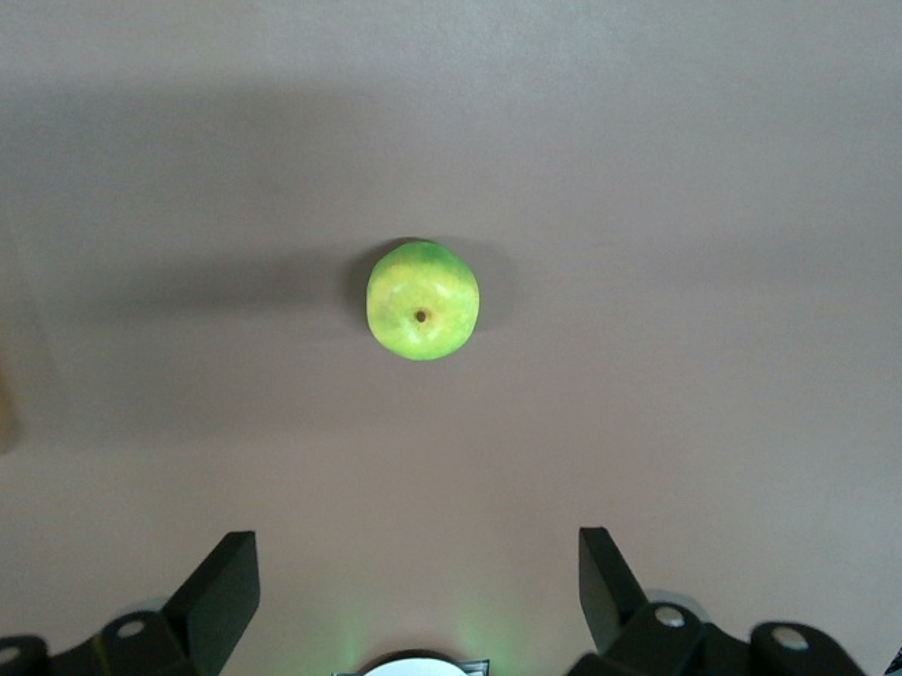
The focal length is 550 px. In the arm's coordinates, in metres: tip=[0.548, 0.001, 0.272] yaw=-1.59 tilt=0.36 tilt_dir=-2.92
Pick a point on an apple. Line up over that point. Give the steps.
Apple: at (420, 289)
Spot straight below the gripper: (403, 286)
Gap right in the picture ≈ 0.011 m
Gap up in the picture ≈ -0.002 m
Picture right, in the arm's axes = (cos(yaw), sin(yaw)) = (cos(-1.59), sin(-1.59)) = (-0.019, -1.000)
Picture up, in the arm's axes = (-sin(yaw), cos(yaw)) = (1.000, -0.019)
Move = gap right · picture right + gap up · picture up = 0.011 · (-0.019, -1.000) + (-0.002) · (1.000, -0.019) = (-0.002, -0.011) m
Target = tip + move = (0.548, 0.001) + (-0.002, -0.011) = (0.546, -0.010) m
Distance to move = √((-0.002)² + (-0.011)²) = 0.011 m
Lined up before the move (within 0.02 m)? 0.011 < 0.02, so yes
